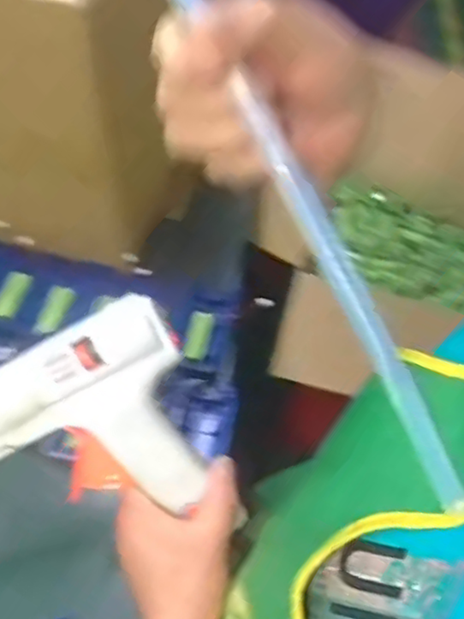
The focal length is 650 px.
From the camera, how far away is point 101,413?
0.390 meters

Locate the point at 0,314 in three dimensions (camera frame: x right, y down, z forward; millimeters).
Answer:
(-212, 5, 581)

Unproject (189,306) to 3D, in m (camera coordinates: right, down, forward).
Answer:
(-0.040, -0.002, 0.606)

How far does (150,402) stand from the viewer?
39.3 centimetres

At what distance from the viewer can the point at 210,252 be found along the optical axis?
63.4cm

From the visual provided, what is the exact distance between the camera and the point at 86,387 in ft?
1.263

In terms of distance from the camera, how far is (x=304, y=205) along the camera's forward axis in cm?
28.1

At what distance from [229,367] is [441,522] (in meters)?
0.291

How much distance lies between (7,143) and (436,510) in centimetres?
40.1

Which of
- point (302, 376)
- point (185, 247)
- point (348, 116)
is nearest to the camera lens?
point (348, 116)

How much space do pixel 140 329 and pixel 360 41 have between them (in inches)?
7.42

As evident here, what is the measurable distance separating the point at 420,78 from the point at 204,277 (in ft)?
1.044

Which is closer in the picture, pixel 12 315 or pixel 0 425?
pixel 0 425

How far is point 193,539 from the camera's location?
37.9 cm

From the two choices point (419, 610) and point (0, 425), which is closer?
point (419, 610)

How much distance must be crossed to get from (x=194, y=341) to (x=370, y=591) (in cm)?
31.9

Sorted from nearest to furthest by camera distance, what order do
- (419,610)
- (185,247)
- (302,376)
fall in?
(419,610) → (185,247) → (302,376)

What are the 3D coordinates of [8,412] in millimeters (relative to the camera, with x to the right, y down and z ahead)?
(-136, 62, 383)

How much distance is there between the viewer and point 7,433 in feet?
1.258

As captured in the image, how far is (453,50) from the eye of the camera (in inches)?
73.43

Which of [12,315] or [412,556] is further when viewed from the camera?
[12,315]

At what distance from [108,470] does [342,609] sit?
0.574ft

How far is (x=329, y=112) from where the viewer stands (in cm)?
31.9
